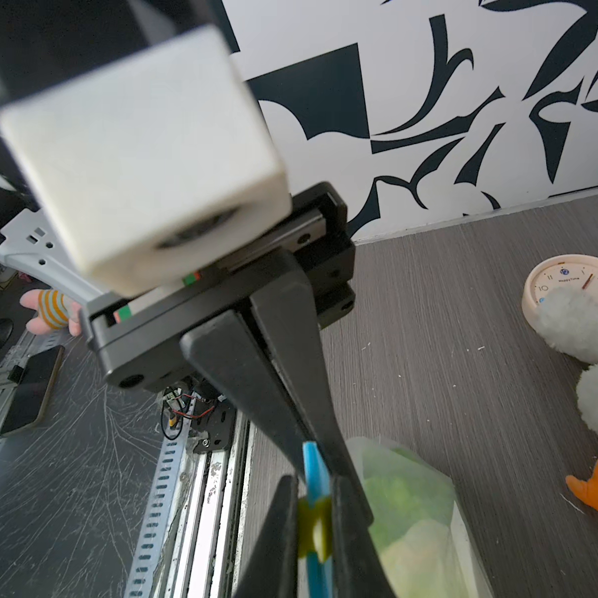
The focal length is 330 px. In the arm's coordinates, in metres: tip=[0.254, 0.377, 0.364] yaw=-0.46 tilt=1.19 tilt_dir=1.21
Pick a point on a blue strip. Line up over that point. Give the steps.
Blue strip: pixel (311, 460)
Where the gripper would land: (325, 492)
Error right in the picture ≈ -0.004 m
Error up in the picture ≈ 0.007 m
Picture right, in the arm's axes = (cos(yaw), sin(yaw)) = (cos(-0.46), sin(-0.46)) = (0.896, -0.444)
Picture up, in the arm's axes = (-sin(yaw), cos(yaw)) = (0.444, 0.896)
Move = error right * picture right + error up * picture up = -0.004 * (0.896, -0.444) + 0.007 * (0.444, 0.896) = (0.000, 0.008) m
New position = tip + move = (0.254, 0.377) + (0.000, 0.008) = (0.254, 0.385) m
Distance to move = sqrt(0.000^2 + 0.008^2) = 0.008 m
Lined up before moving (within 0.02 m)? 0.008 < 0.02, so yes
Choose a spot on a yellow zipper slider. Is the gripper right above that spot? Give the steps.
Yellow zipper slider: pixel (314, 523)
Where the gripper would land: (325, 492)
Error right in the picture ≈ 0.000 m
Error up in the picture ≈ -0.009 m
Picture right, in the arm's axes = (cos(yaw), sin(yaw)) = (cos(-0.46), sin(-0.46)) = (0.896, -0.444)
Picture up, in the arm's axes = (-sin(yaw), cos(yaw)) = (0.444, 0.896)
Move = error right * picture right + error up * picture up = 0.000 * (0.896, -0.444) + (-0.009) * (0.444, 0.896) = (-0.004, -0.008) m
New position = tip + move = (0.254, 0.377) + (-0.004, -0.008) = (0.250, 0.369) m
Distance to move = sqrt((-0.004)^2 + (-0.008)^2) = 0.009 m
Lined up (within 0.02 m)? 0.009 < 0.02, so yes
